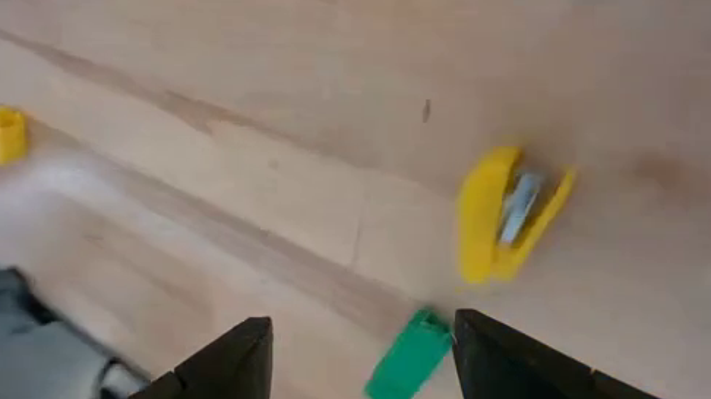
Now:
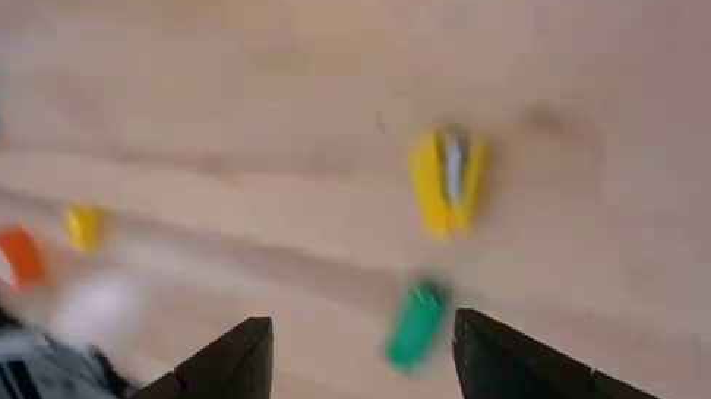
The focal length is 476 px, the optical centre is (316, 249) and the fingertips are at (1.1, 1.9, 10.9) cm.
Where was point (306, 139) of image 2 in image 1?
[320, 107]
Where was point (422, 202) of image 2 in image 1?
[464, 236]
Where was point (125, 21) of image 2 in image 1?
out of view
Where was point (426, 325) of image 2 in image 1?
[429, 363]
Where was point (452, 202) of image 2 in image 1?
[504, 246]
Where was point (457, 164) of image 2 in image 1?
[526, 204]
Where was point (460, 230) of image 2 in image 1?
[501, 281]
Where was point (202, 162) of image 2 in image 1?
[169, 98]
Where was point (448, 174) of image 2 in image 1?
[510, 212]
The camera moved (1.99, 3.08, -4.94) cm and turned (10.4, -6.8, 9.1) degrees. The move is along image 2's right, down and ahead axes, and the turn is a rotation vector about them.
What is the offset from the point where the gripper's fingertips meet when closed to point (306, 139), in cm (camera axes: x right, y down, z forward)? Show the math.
Match in image 1: (320, 107)
Lens distortion: small
With the camera's turn undone = (320, 107) rotated by (-10.4, 6.8, -9.1) degrees = (360, 193)
Parallax in x = 360 - 306 = 54 px
Pixels from centre = 360 - 316 = 44 px
Depth = (focal length * move right - pixels from centre * move ahead) / parallax = (476 * 1.99 - 44 * (-4.94)) / 54 = (947.24 - (-217.36)) / 54 = 1164.6 / 54 = 21.6 cm
Right of the camera = (x - centre x) * depth / focal length = (306 - 316) * 21.6 / 476 = -0.5 cm
Down from the camera = (y - centre y) * depth / focal length = (139 - 249) * 21.6 / 476 = -5.0 cm
From the fingertips = (right, down, depth) - fingertips = (-0.5, -5.0, 21.6) - (1.1, 1.9, 10.9) = (-1.6, -6.9, 10.7) cm
Would closing now pinch that exact spot? no
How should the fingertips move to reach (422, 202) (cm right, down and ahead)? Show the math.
Match in image 1: (464, 236)
Lens distortion: small
With the camera's turn undone = (464, 236) rotated by (-10.4, 6.8, -9.1) degrees = (533, 295)
Parallax in x = 533 - 422 = 111 px
Pixels from centre = 533 - 316 = 217 px
Depth = (focal length * move right - pixels from centre * move ahead) / parallax = (476 * 1.99 - 217 * (-4.94)) / 111 = (947.24 - (-1071.98)) / 111 = 2019.22 / 111 = 18.2 cm
Right of the camera = (x - centre x) * depth / focal length = (422 - 316) * 18.2 / 476 = 4.1 cm
Down from the camera = (y - centre y) * depth / focal length = (202 - 249) * 18.2 / 476 = -1.8 cm
From the fingertips = (right, down, depth) - fingertips = (4.1, -1.8, 18.2) - (1.1, 1.9, 10.9) = (3.0, -3.7, 7.3) cm
Would closing now pinch that exact spot? no
